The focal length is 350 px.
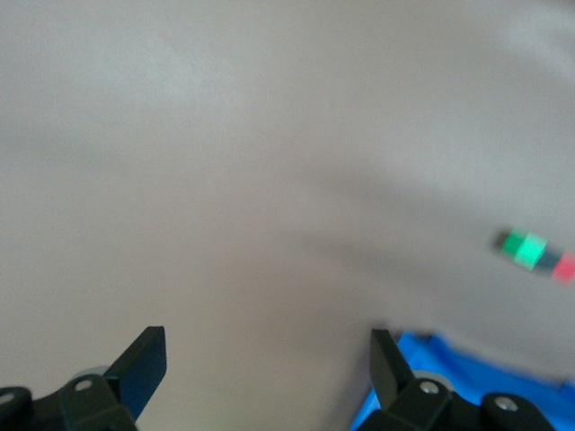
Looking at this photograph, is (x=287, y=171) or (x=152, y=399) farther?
(x=152, y=399)

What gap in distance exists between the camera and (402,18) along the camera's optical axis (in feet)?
1.570

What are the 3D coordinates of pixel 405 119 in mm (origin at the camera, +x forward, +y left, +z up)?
(513, -171, 147)

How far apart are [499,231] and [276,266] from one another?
0.362 metres

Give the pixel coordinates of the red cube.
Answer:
(564, 267)

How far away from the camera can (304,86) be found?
19.53 inches

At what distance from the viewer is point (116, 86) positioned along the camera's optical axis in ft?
1.595

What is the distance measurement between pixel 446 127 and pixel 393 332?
0.341m

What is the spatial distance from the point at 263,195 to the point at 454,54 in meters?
0.341

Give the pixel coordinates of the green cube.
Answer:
[524, 247]

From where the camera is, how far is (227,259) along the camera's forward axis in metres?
0.546

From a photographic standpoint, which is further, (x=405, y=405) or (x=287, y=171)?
(x=287, y=171)

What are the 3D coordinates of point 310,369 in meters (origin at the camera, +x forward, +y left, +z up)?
(0.593, -0.034, -0.257)

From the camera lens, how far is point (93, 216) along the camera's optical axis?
0.525 meters

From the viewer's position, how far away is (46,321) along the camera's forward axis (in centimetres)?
56.2

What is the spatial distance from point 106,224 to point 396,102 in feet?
1.546

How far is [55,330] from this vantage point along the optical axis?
566 millimetres

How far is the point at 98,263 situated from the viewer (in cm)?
54.2
